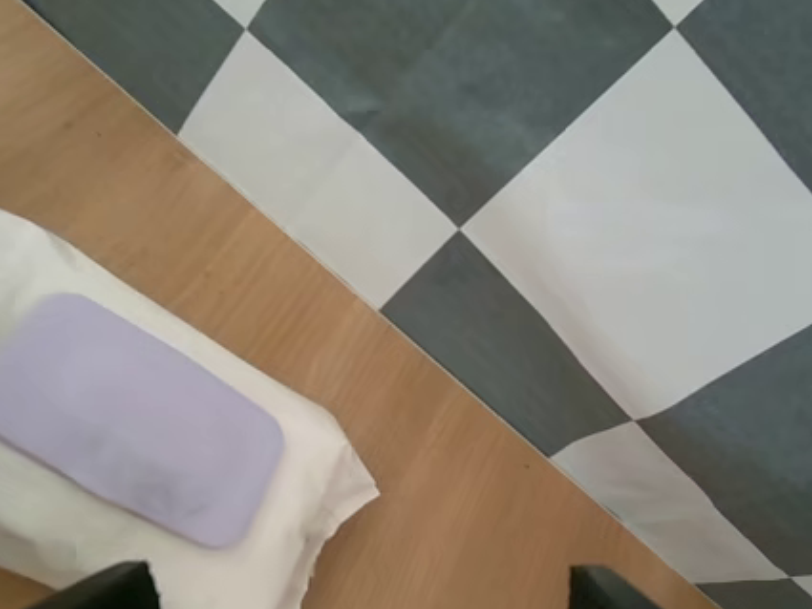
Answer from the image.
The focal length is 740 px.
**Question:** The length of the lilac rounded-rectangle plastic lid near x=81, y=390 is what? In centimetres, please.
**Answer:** About 11.0 centimetres.

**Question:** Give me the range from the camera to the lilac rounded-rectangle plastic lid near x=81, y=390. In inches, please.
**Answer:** About 10.7 inches.

